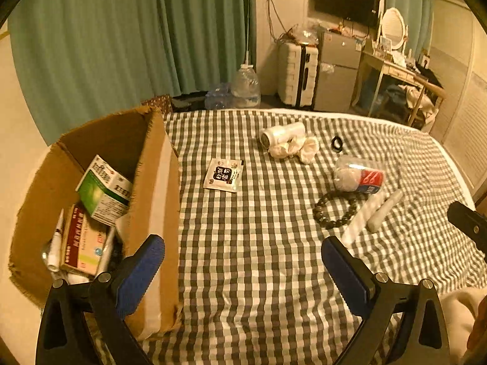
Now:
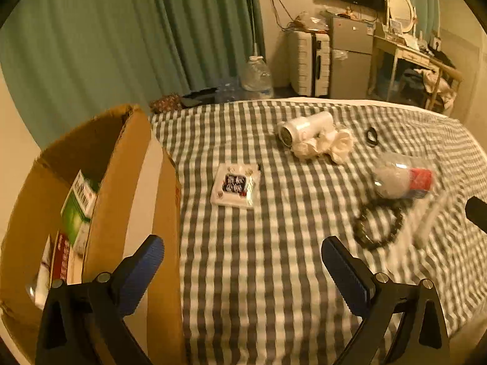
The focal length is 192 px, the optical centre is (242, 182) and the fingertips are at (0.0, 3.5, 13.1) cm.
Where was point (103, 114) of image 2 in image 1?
[128, 111]
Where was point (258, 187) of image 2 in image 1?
[241, 177]
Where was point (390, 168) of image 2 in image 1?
[347, 168]
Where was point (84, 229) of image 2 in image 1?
[105, 200]
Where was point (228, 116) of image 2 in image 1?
[220, 121]
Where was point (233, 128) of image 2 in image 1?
[223, 131]
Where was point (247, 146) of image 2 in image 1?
[234, 146]
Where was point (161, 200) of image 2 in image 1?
[170, 184]
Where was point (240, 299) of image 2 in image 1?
[224, 256]
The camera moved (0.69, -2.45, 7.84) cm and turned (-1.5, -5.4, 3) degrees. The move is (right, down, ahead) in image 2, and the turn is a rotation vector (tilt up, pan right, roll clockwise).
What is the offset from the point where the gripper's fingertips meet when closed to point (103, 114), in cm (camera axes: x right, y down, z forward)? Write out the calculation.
Same point in image 1: (128, 111)
Lens distortion: too large to triangulate
Depth ≈ 16.5 cm
Right of the camera ≈ -15.6 cm
Down from the camera ≈ -7.6 cm
From the fingertips = (right, down, depth) − fingertips = (-15.6, -7.6, 16.5) − (0.0, 3.5, 13.1) = (-15.6, -11.1, 3.4) cm
Between the fingers? no
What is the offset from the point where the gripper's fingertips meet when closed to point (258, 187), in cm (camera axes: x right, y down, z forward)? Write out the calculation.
Same point in image 1: (241, 177)
Lens distortion: small
Corrected for the turn = (241, 177) rotated by (1.5, 5.4, -3) degrees = (259, 172)
Parallax in y = 172 − 187 = -15 px
Pixels from centre = 172 − 182 = -10 px
Depth = (focal length × move down − pixels from centre × move ahead) / parallax = (192 × (-2.45) − (-10) × 7.84) / (-15) = (-470.4 − (-78.4)) / (-15) = -392 / (-15) = 26.1 cm
Right of the camera = (x − centre x) × depth / focal length = (258 − 242) × 26.1 / 192 = 2.2 cm
Down from the camera = (y − centre y) × depth / focal length = (187 − 182) × 26.1 / 192 = 0.7 cm
From the fingertips = (right, down, depth) − fingertips = (2.2, 0.7, 26.1) − (0.0, 3.5, 13.1) = (2.2, -2.8, 13.0) cm
Between the fingers? no
